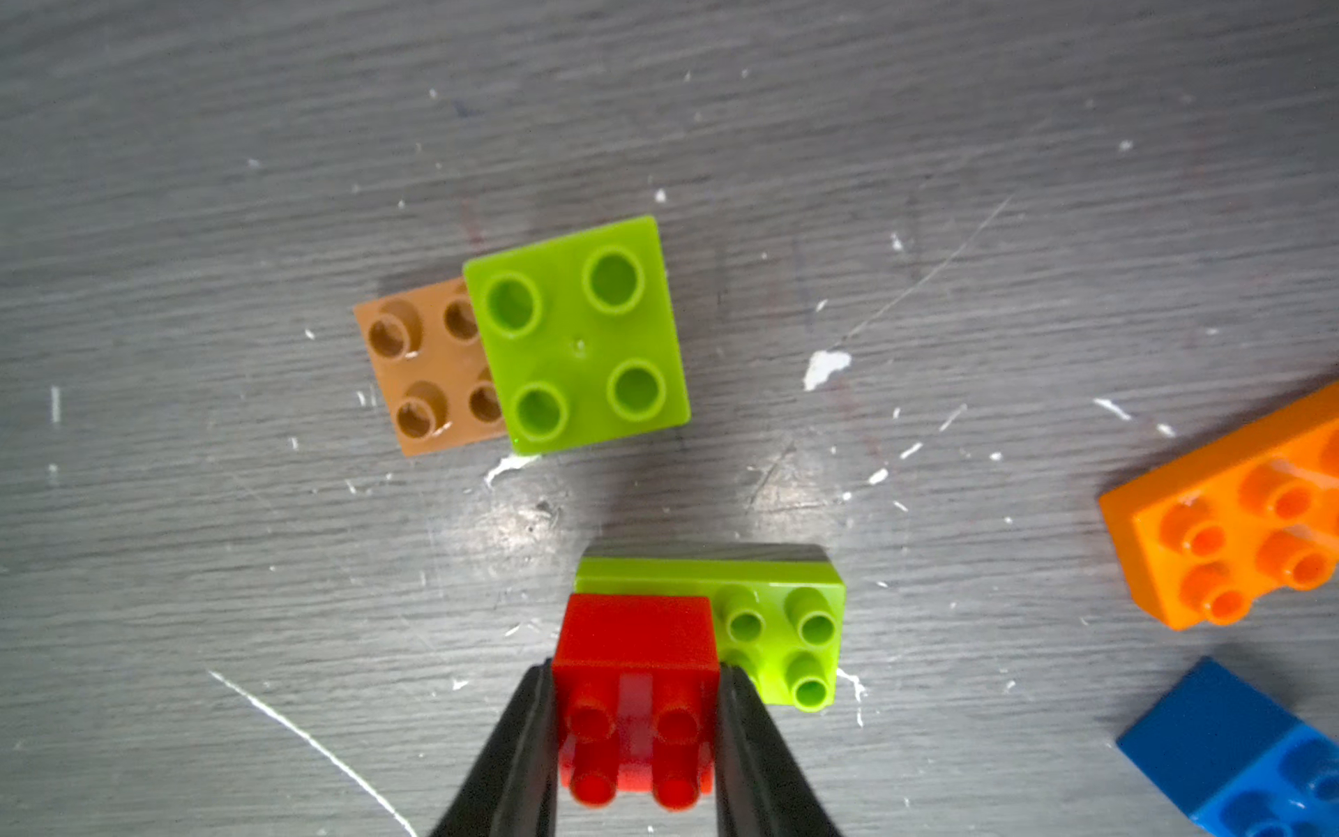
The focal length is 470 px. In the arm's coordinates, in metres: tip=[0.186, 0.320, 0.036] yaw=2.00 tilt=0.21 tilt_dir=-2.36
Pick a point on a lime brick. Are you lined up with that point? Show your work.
Lime brick: pixel (787, 616)
Spot straight below the gripper: (655, 688)
Error right in the picture ≈ 0.028 m
Error up in the picture ≈ 0.006 m
Picture right, in the arm's axes = (cos(yaw), sin(yaw)) = (cos(2.00), sin(2.00)) = (-0.416, 0.909)
Picture up, in the arm's axes = (-sin(yaw), cos(yaw)) = (-0.909, -0.416)
Move = error right × picture right + error up × picture up = 0.028 × (-0.416, 0.909) + 0.006 × (-0.909, -0.416) = (-0.017, 0.023) m
Goal = tip + move = (0.186, 0.320) + (-0.017, 0.023) = (0.169, 0.343) m
Length of the move = √((-0.017)² + 0.023²) = 0.029 m
Lined up (within 0.02 m)? 0.029 ≥ 0.02, so no
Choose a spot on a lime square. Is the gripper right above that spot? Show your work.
Lime square: pixel (579, 326)
Spot straight below the gripper: (655, 688)
Error right in the picture ≈ -0.013 m
Error up in the picture ≈ 0.068 m
Picture right, in the arm's axes = (cos(yaw), sin(yaw)) = (cos(2.00), sin(2.00)) = (-0.416, 0.909)
Picture up, in the arm's axes = (-sin(yaw), cos(yaw)) = (-0.909, -0.416)
Move = error right × picture right + error up × picture up = -0.013 × (-0.416, 0.909) + 0.068 × (-0.909, -0.416) = (-0.056, -0.040) m
Goal = tip + move = (0.186, 0.320) + (-0.056, -0.040) = (0.130, 0.280) m
Length of the move = √((-0.056)² + (-0.040)²) = 0.069 m
Lined up (within 0.02 m)? 0.069 ≥ 0.02, so no
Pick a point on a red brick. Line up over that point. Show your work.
Red brick: pixel (637, 630)
Spot straight below the gripper: (655, 688)
Error right in the picture ≈ -0.005 m
Error up in the picture ≈ 0.011 m
Picture right, in the arm's axes = (cos(yaw), sin(yaw)) = (cos(2.00), sin(2.00)) = (-0.416, 0.909)
Picture up, in the arm's axes = (-sin(yaw), cos(yaw)) = (-0.909, -0.416)
Move = error right × picture right + error up × picture up = -0.005 × (-0.416, 0.909) + 0.011 × (-0.909, -0.416) = (-0.008, -0.009) m
Goal = tip + move = (0.186, 0.320) + (-0.008, -0.009) = (0.178, 0.311) m
Length of the move = √((-0.008)² + (-0.009)²) = 0.012 m
Lined up already (within 0.02 m)? 0.012 < 0.02, so yes
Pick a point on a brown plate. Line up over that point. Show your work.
Brown plate: pixel (417, 377)
Spot straight below the gripper: (655, 688)
Error right in the picture ≈ -0.051 m
Error up in the picture ≈ 0.056 m
Picture right, in the arm's axes = (cos(yaw), sin(yaw)) = (cos(2.00), sin(2.00)) = (-0.416, 0.909)
Picture up, in the arm's axes = (-sin(yaw), cos(yaw)) = (-0.909, -0.416)
Move = error right × picture right + error up × picture up = -0.051 × (-0.416, 0.909) + 0.056 × (-0.909, -0.416) = (-0.030, -0.070) m
Goal = tip + move = (0.186, 0.320) + (-0.030, -0.070) = (0.156, 0.250) m
Length of the move = √((-0.030)² + (-0.070)²) = 0.076 m
Lined up already (within 0.02 m)? 0.076 ≥ 0.02, so no
